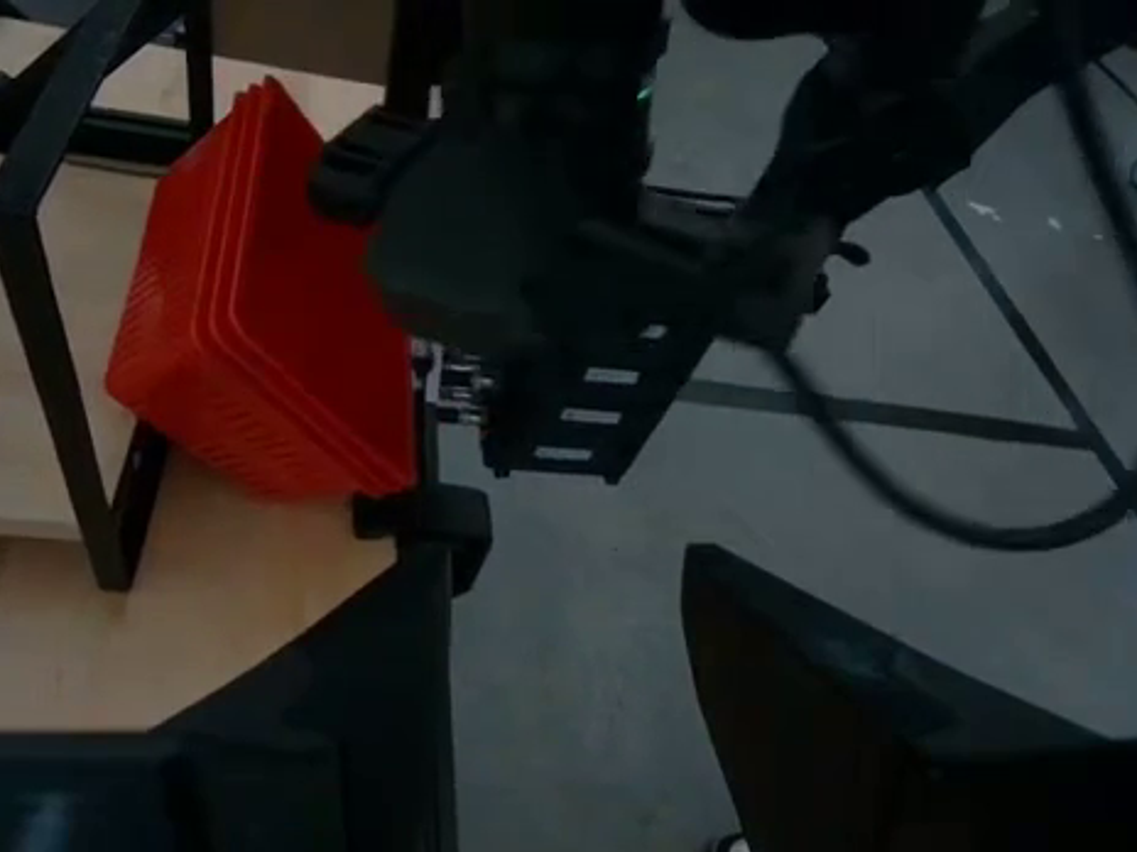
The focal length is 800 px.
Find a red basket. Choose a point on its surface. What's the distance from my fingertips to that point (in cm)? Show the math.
Where the fingertips would meet: pixel (578, 587), depth ≈ 11.0 cm
Red basket: pixel (258, 366), depth ≈ 26.2 cm
Forward = object depth - fingertip depth = 26.2 - 11.0 = 15.2 cm
Right of the fingertips ≈ -9.2 cm
Down from the fingertips ≈ -4.6 cm
Total distance = √(forward² + right² + down²) = √(15.2² + (-9.2)² + (-4.6)²) = 18.4 cm
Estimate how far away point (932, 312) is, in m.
2.132
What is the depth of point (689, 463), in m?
1.558
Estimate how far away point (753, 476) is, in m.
1.585
